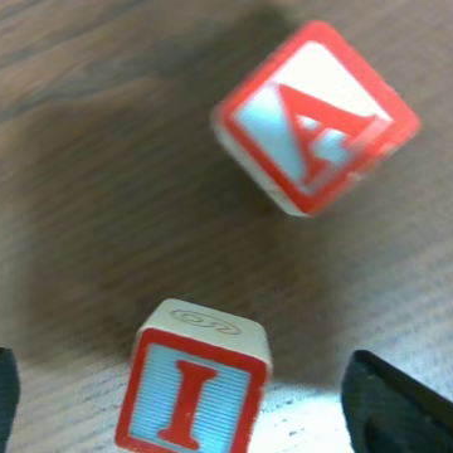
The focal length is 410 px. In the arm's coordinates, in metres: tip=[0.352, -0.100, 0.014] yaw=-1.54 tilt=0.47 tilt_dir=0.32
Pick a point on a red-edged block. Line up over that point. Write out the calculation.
Red-edged block: pixel (315, 120)
Going straight down, the gripper lands at: (172, 371)
Gap right in the image ≈ 0.031 m
Gap up in the image ≈ 0.056 m
Image right, in the arm's axes = (cos(yaw), sin(yaw)) = (cos(-1.54), sin(-1.54)) = (0.031, -1.000)
Image up, in the arm's axes = (-sin(yaw), cos(yaw)) = (1.000, 0.031)
Move = gap right × image right + gap up × image up = 0.031 × (0.031, -1.000) + 0.056 × (1.000, 0.031) = (0.057, -0.029) m
Goal = tip + move = (0.352, -0.100) + (0.057, -0.029) = (0.409, -0.129) m
Length of the move = √(0.057² + (-0.029)²) = 0.064 m
Lined up before moving (within 0.02 m)? 0.064 ≥ 0.02, so no
